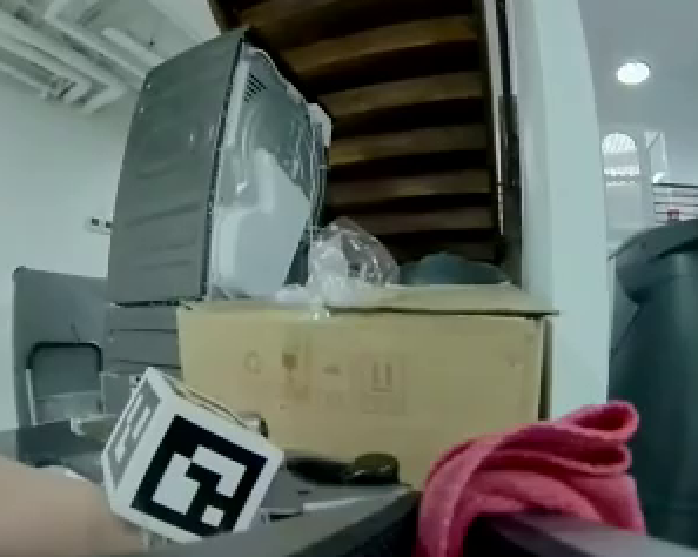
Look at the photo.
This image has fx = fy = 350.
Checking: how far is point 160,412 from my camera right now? Somewhere near 154 mm.
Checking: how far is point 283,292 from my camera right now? Somewhere near 550 mm.
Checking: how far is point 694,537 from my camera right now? Somewhere near 362 mm.
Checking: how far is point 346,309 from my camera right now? Somewhere near 392 mm.
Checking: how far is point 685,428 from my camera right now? Somewhere near 435 mm.
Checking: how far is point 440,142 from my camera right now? Somewhere near 1840 mm.
